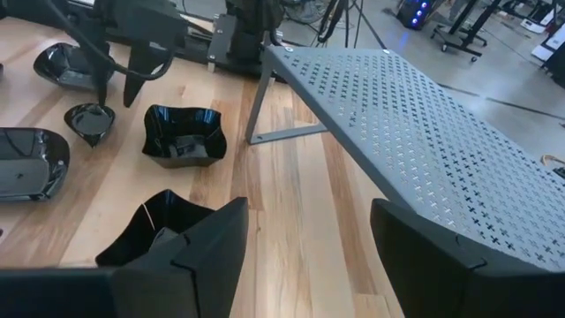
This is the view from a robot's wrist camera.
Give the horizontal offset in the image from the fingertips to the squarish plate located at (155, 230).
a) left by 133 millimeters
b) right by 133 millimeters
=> a
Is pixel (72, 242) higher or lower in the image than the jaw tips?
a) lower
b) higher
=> a
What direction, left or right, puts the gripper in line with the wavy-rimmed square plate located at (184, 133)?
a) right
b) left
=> b
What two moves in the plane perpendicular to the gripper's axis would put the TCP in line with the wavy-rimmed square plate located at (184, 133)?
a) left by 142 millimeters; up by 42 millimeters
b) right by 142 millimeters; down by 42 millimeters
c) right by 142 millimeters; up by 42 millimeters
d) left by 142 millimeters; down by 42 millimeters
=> d
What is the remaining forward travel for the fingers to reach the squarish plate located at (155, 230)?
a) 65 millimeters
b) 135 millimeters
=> b
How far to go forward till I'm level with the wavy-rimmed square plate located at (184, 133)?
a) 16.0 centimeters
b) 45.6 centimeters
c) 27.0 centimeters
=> c
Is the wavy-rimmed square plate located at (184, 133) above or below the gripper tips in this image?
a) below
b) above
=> b
